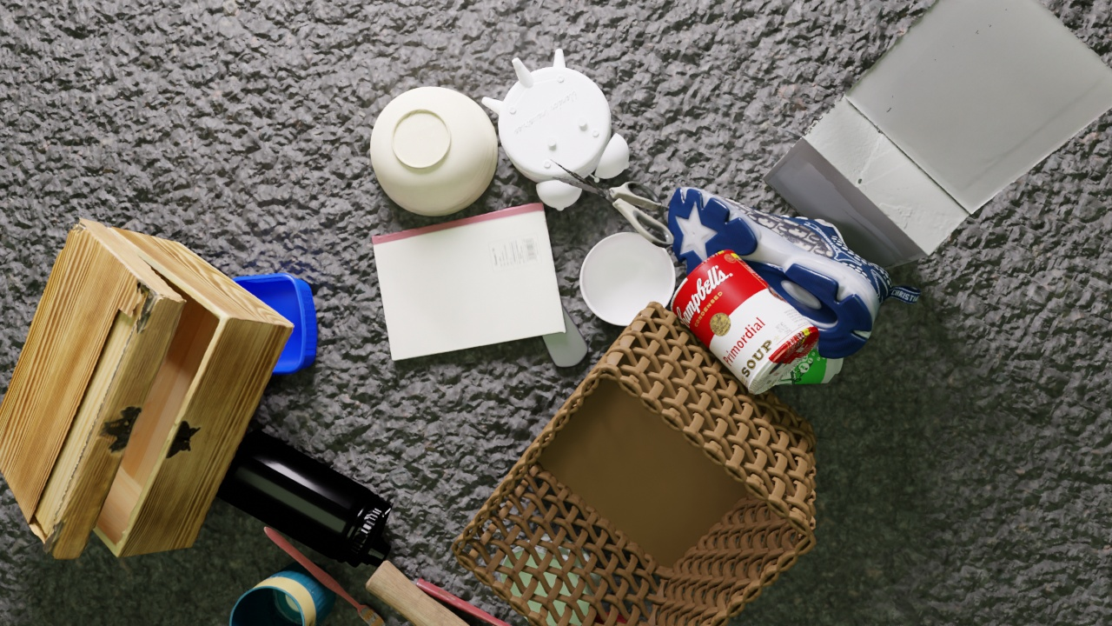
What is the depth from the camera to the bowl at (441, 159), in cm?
90.5
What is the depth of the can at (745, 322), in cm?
77.5
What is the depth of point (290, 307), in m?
0.895
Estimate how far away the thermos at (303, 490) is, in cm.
90.3
